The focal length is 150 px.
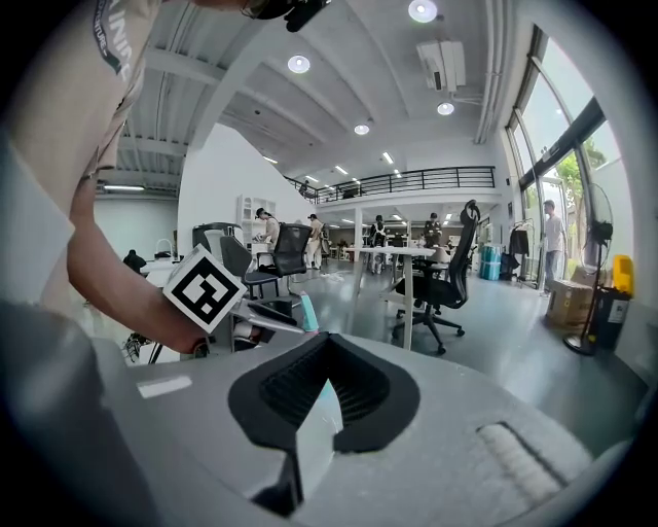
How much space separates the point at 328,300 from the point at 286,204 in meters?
3.766

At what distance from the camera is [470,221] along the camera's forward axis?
0.885 m

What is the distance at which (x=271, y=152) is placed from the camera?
683.2 centimetres

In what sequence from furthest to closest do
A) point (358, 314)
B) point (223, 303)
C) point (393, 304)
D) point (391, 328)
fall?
point (393, 304) > point (358, 314) > point (391, 328) > point (223, 303)

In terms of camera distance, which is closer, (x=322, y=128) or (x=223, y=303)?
(x=223, y=303)

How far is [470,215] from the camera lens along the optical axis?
2.876ft

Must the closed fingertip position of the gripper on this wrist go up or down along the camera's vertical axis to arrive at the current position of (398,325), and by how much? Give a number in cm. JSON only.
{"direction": "down", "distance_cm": 50.1}

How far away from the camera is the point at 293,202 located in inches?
199.97

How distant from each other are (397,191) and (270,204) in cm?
450.5

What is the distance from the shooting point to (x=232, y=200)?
9.755ft

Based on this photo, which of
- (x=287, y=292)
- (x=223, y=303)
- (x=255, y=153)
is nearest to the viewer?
(x=223, y=303)

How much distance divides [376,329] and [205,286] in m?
1.473

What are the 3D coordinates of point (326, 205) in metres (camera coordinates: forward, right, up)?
(7.031, -0.090, 2.598)

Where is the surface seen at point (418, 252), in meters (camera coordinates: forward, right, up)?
(0.806, 0.511, 0.047)

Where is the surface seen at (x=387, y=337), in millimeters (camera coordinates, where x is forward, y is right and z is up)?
(1212, 503, -652)

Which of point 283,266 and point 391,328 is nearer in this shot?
point 391,328

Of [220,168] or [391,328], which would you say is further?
[220,168]

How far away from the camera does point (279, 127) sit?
5.158 metres

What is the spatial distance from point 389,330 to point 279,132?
26.067ft

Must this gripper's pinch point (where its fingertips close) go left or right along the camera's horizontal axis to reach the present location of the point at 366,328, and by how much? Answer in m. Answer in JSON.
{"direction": "right", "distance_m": 0.363}

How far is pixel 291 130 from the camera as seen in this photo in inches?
213.68

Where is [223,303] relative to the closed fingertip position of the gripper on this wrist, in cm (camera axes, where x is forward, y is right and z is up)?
(4.2, -10.7, 0.7)

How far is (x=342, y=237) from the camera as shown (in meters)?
7.881

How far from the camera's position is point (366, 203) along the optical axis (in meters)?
6.106

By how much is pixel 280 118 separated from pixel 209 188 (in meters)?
4.849

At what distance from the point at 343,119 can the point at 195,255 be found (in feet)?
24.593

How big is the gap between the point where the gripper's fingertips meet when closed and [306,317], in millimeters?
176
